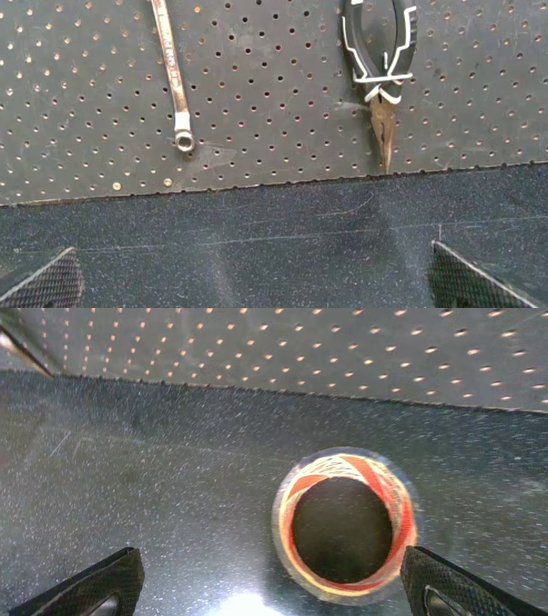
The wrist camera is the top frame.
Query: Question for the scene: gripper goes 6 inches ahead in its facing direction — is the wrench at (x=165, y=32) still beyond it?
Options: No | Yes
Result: Yes
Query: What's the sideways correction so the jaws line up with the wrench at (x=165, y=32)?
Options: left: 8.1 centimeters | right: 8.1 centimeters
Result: left: 8.1 centimeters
